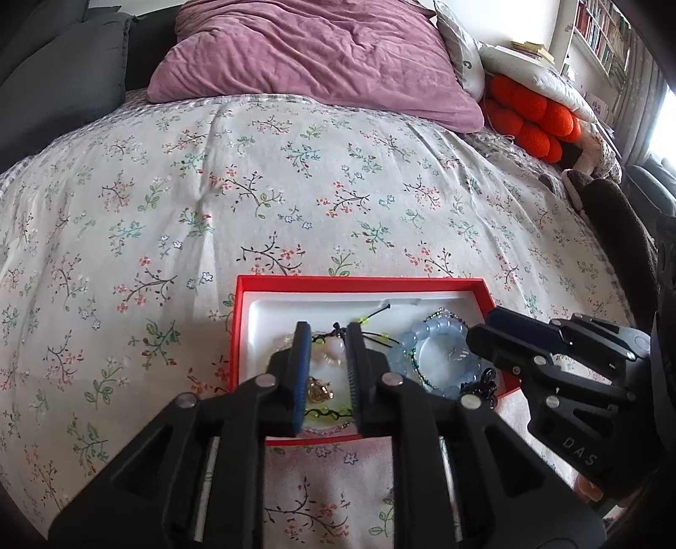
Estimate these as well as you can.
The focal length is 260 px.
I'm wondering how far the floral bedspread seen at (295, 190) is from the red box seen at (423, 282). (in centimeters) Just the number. 16.3
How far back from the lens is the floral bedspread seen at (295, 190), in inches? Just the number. 10.4
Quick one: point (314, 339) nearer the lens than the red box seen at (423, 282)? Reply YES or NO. YES
